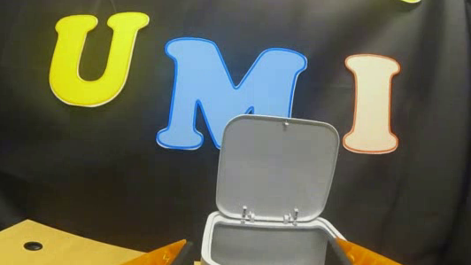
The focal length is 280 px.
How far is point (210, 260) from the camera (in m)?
0.276
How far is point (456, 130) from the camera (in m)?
0.697
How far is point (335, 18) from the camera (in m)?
0.701
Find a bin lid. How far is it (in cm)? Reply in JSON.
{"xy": [278, 148], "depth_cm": 44.4}
